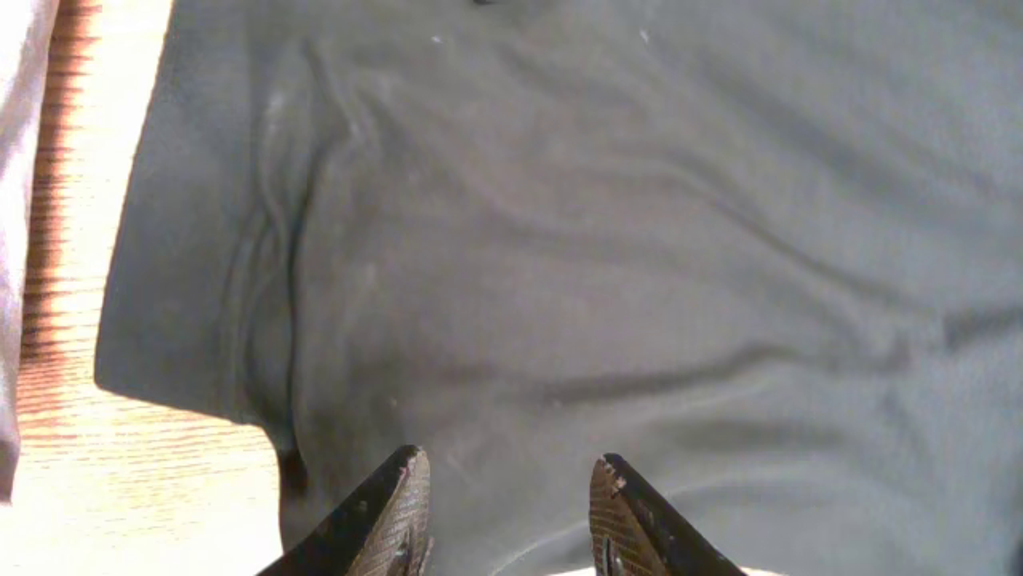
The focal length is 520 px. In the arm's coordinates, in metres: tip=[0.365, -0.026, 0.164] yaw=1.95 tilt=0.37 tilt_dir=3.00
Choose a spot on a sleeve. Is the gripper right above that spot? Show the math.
Sleeve: at (191, 274)
Going straight down, the gripper lands at: (446, 310)
Gap right in the image ≈ -0.118 m
Gap up in the image ≈ 0.020 m
Image right, in the arm's axes = (cos(yaw), sin(yaw)) = (cos(1.95), sin(1.95)) = (-0.370, 0.929)
Image up, in the arm's axes = (-sin(yaw), cos(yaw)) = (-0.929, -0.370)
Move = gap right × image right + gap up × image up = -0.118 × (-0.370, 0.929) + 0.020 × (-0.929, -0.370) = (0.025, -0.117) m
Goal = tip + move = (0.365, -0.026) + (0.025, -0.117) = (0.390, -0.143) m
Length of the move = √(0.025² + (-0.117)²) = 0.120 m
Lined up (within 0.02 m)? 0.120 ≥ 0.02, so no
